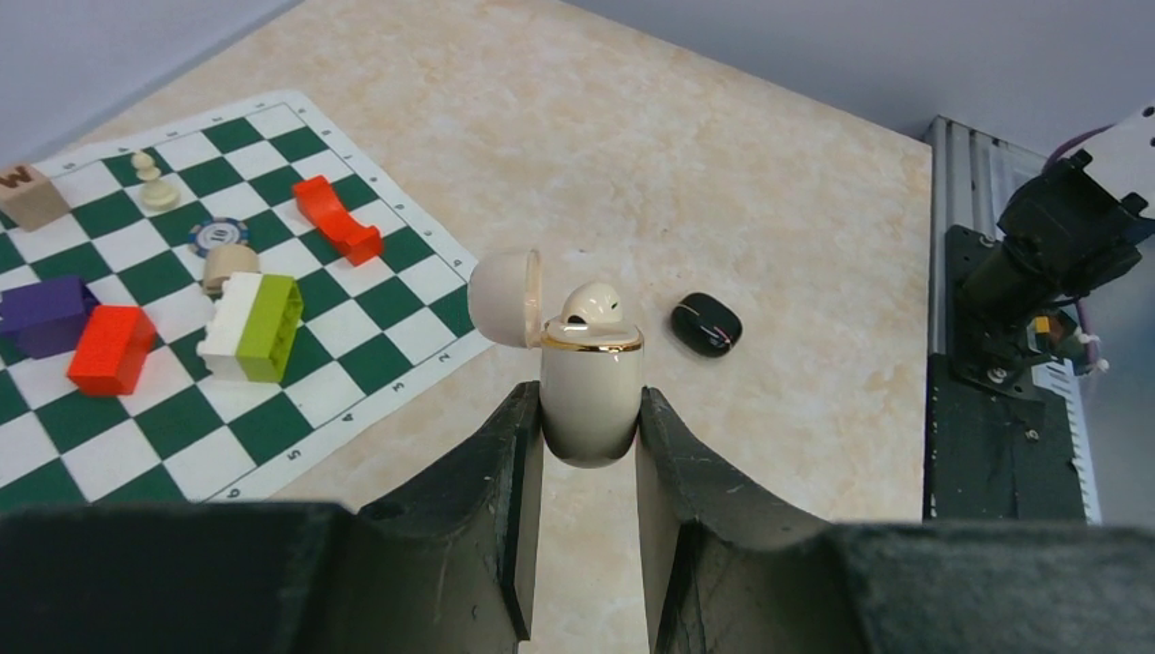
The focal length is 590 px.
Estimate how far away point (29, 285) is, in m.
0.349
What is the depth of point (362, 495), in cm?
34.9
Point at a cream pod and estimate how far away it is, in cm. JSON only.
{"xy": [587, 341], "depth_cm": 11.8}
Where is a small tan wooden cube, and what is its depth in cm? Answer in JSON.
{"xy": [34, 205], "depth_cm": 40.0}
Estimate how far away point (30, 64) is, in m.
0.447
